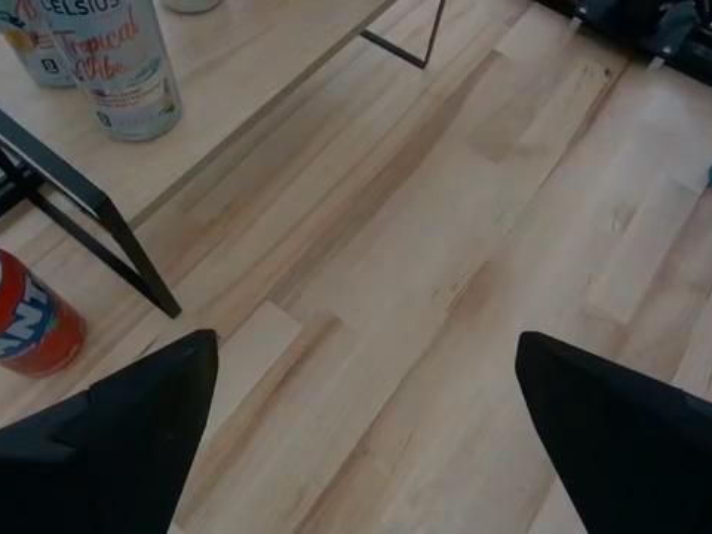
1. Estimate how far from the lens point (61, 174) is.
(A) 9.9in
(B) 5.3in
A
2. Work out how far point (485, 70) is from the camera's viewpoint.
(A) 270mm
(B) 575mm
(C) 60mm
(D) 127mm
B
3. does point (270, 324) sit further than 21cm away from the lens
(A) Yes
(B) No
A
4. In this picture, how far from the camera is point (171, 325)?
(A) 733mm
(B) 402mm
B
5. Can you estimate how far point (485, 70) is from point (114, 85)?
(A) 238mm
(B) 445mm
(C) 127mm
B
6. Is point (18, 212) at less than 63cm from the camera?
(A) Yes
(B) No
A
